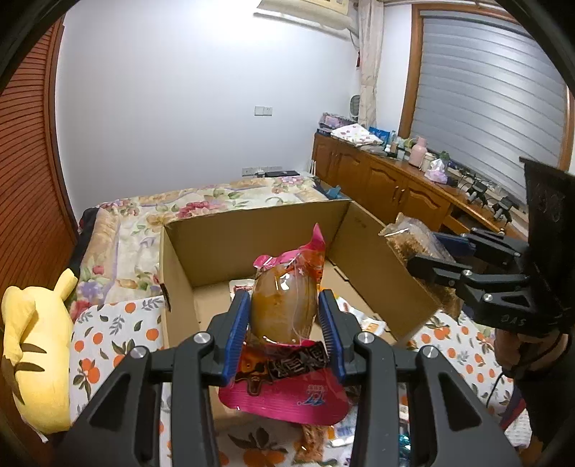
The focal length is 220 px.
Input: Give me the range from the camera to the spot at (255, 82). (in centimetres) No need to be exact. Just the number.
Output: 157
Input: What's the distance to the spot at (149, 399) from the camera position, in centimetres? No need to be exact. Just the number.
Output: 5
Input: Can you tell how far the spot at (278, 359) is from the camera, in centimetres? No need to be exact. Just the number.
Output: 10
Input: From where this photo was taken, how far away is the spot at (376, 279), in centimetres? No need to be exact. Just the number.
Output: 33
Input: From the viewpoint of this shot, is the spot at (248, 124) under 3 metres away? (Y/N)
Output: Y.
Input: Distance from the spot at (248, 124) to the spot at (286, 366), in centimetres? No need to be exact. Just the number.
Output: 204
